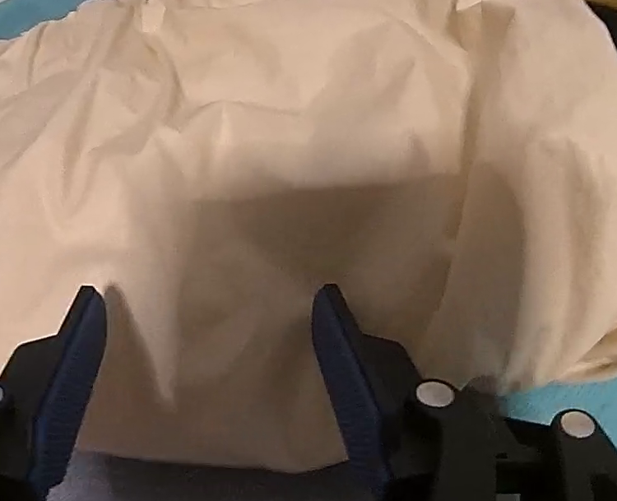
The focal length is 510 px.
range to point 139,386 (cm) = 12.7
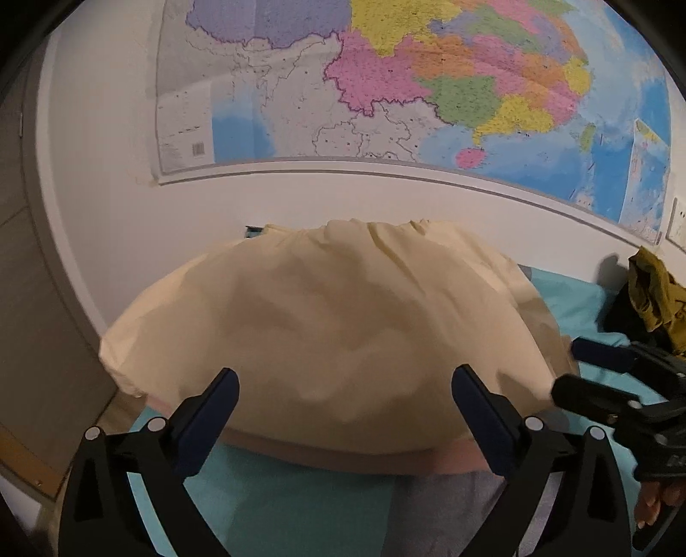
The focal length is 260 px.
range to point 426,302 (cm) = 16.7
